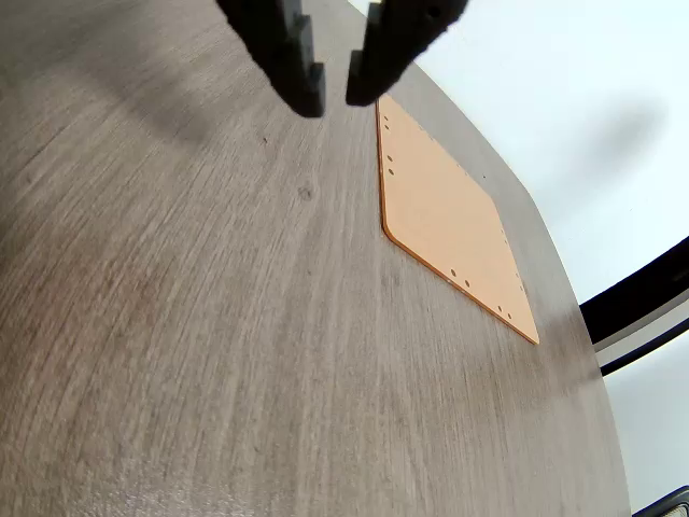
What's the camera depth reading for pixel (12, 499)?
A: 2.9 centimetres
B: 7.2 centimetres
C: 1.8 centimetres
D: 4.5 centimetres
B
